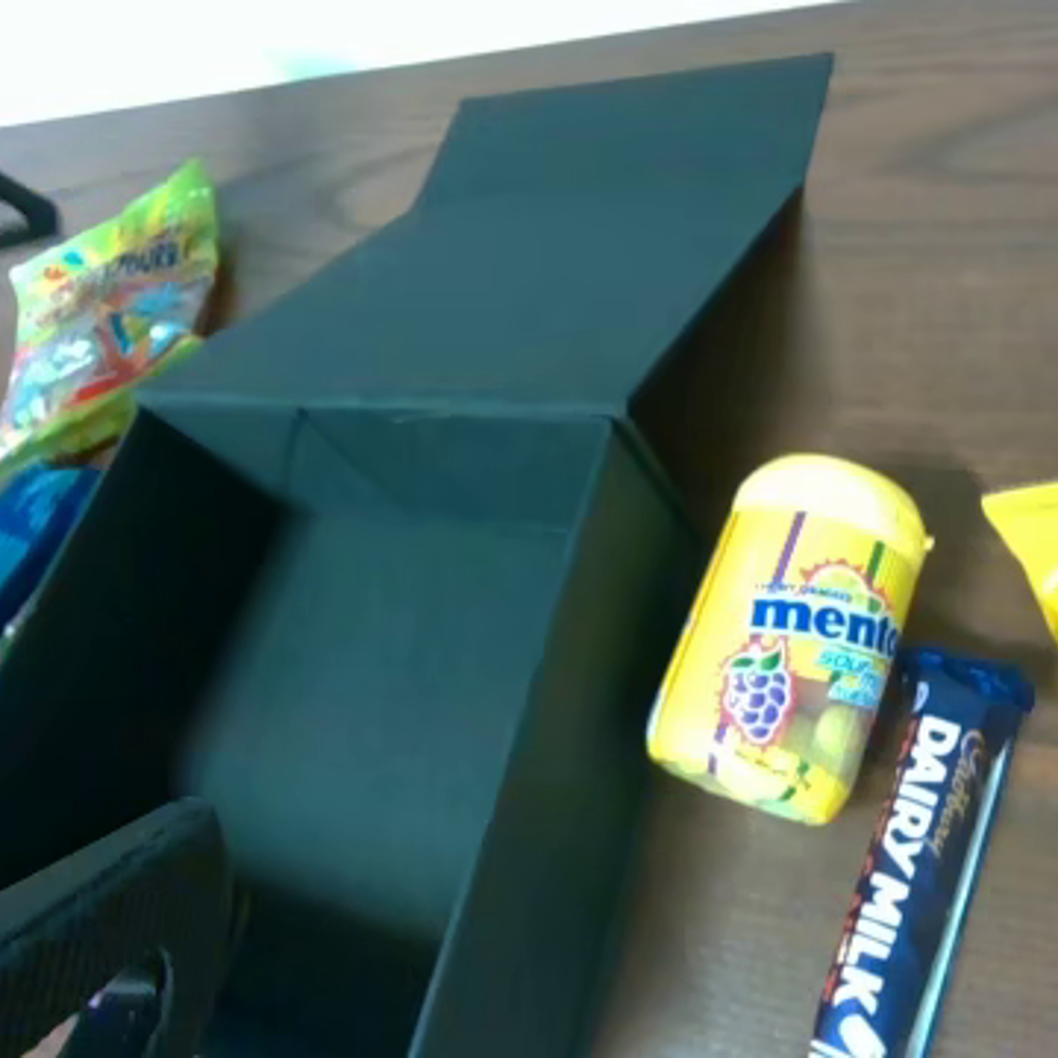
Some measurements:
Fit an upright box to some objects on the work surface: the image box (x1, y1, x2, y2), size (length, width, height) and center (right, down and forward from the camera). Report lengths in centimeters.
1. yellow mentos container: [647, 456, 929, 823]; [9.2, 4.9, 5.8]; [7.7, 3.5, 25.8] cm

